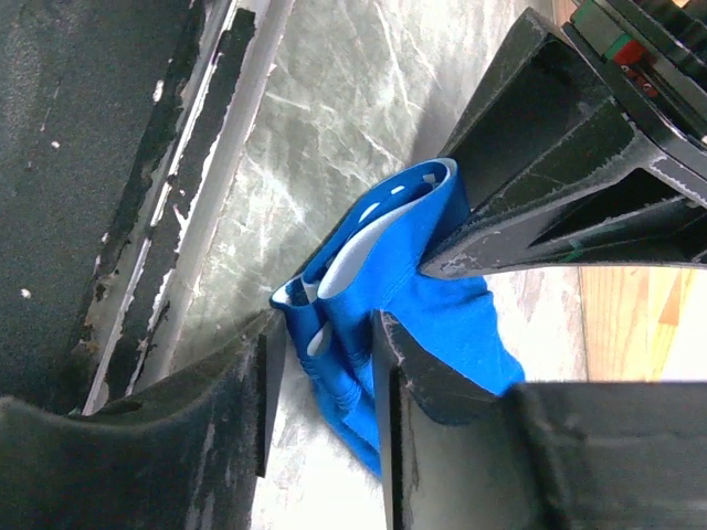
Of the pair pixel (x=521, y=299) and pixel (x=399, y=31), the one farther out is pixel (x=521, y=299).
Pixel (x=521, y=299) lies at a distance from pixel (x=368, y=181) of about 17.1 cm.
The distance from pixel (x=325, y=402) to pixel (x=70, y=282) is 9.1 cm.
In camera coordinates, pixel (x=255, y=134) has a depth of 13.5 cm.
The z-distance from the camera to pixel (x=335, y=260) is 15.0 cm.
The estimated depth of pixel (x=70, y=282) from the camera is 10.5 cm.
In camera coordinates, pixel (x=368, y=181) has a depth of 17.5 cm.
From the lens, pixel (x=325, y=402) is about 16.4 cm away.
